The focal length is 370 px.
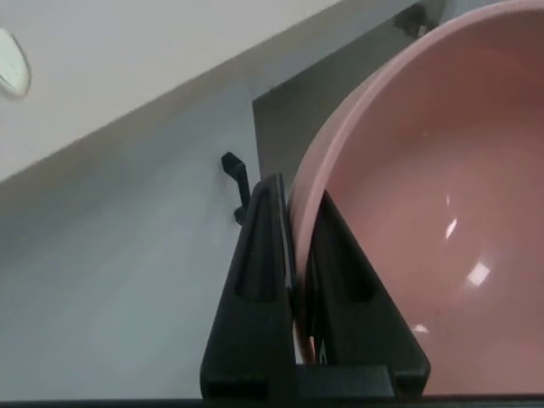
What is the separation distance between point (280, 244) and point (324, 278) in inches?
0.51

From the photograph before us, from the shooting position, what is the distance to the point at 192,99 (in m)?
0.253

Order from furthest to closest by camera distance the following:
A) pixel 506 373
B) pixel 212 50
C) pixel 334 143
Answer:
pixel 212 50, pixel 506 373, pixel 334 143

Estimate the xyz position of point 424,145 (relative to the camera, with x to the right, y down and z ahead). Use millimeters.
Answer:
(59, -23, 145)

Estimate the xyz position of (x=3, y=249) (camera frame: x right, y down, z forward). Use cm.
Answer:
(-17.0, 2.9, 22.5)

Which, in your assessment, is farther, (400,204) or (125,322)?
(125,322)

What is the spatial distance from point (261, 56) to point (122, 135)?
122 mm

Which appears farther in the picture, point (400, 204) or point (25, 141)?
point (25, 141)

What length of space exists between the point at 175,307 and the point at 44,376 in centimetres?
14.1

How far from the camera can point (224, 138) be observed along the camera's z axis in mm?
324

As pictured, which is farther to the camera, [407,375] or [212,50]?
[212,50]

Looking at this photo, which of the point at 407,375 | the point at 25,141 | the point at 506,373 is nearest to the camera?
the point at 407,375

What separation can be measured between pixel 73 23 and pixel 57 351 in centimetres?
29.0

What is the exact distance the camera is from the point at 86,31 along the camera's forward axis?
301mm

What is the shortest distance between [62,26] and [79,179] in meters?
0.165

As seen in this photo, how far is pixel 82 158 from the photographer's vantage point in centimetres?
21.5

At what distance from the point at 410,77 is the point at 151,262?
29.3 cm

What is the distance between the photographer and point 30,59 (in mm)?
268

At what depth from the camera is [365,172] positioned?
139 millimetres

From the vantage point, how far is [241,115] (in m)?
0.324

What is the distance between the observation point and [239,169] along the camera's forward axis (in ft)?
1.106

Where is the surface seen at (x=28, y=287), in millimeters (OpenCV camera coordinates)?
(-175, 60, 255)

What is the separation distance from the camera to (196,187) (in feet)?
1.091
